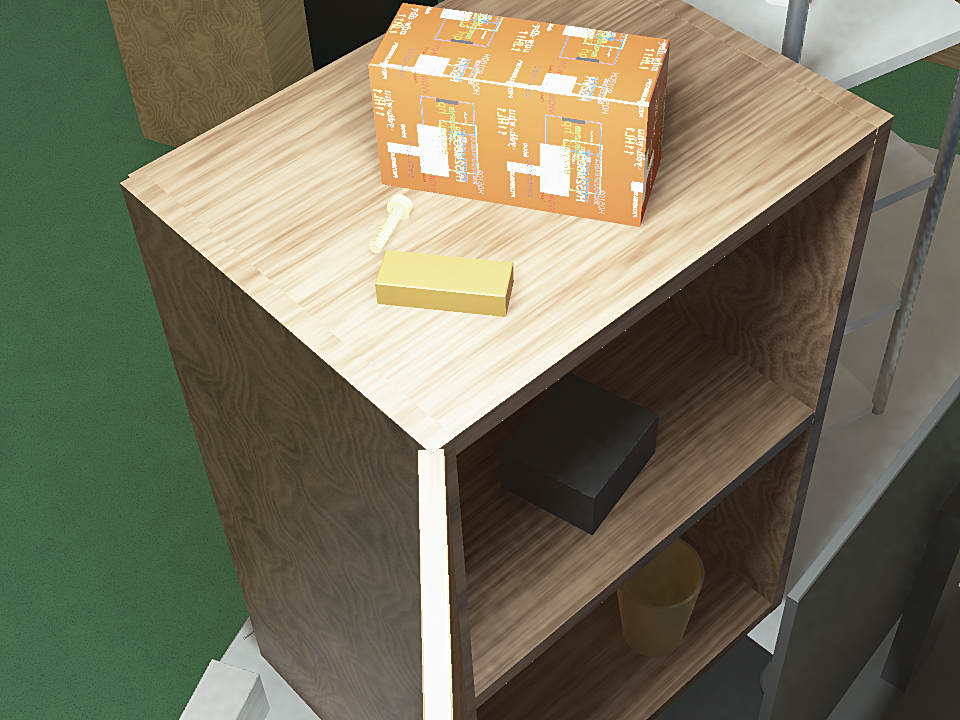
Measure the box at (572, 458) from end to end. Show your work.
Actual span ≈ 10.6 cm
Opposite edges: (545, 510), (609, 391)
Span in the image = √((609 - 545)² + (510 - 391)²) = 135 px
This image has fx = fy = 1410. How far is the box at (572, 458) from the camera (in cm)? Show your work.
Depth = focal length · actual span / span in the image = 1410 · 10.6 / 135 = 110.7 cm
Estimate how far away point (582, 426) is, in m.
1.089
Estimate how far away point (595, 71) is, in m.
0.829
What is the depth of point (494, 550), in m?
1.075
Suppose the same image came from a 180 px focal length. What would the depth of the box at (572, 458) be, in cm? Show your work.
Depth = focal length · actual span / span in the image = 180 · 10.6 / 135 = 14.1 cm
